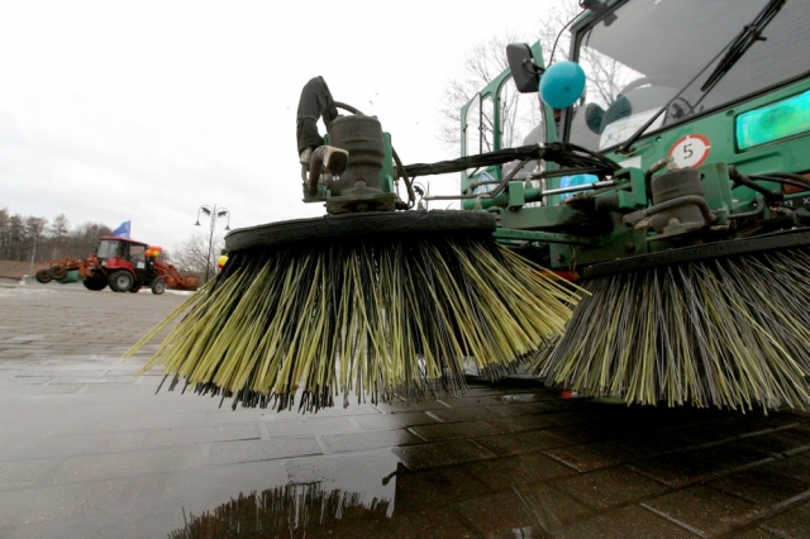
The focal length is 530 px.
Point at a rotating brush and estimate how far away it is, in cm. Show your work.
Location: (361, 313)
Endpoints: (133, 347), (573, 290)
Apparent size = √((573 − 133)² + (347 − 290)²) = 444 px
True size ≈ 85.6 cm
Depth = focal length × true size / apparent size = 530 × 85.6 / 444 = 102.2 cm
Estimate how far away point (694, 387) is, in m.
1.08
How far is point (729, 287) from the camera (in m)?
1.19
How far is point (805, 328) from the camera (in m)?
1.10
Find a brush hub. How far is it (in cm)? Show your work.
Location: (362, 228)
Endpoints: (225, 238), (494, 218)
Apparent size = √((494 − 225)² + (238 − 218)²) = 270 px
True size ≈ 51.7 cm
Depth = focal length × true size / apparent size = 530 × 51.7 / 270 = 101.5 cm
